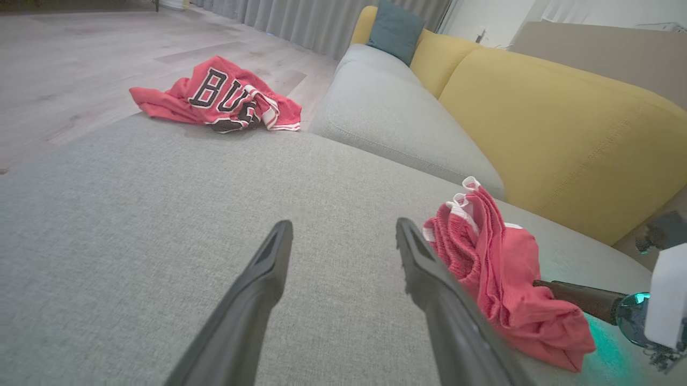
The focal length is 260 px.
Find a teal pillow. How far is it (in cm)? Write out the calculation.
Pixel: (397, 27)
Endpoints: (374, 21), (416, 42)
Size in pixels = √((416 − 374)² + (42 − 21)²) = 47 px
True size ≈ 42.6 cm
Distance from the camera = focal length × true size ÷ size in pixels = 260 × 42.6 ÷ 47 = 235.7 cm
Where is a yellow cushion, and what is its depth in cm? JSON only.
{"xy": [578, 134], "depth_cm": 60.3}
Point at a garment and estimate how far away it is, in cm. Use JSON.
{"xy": [225, 99], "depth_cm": 34.7}
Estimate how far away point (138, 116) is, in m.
0.341
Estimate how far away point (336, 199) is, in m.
0.307
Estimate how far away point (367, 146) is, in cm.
63.7
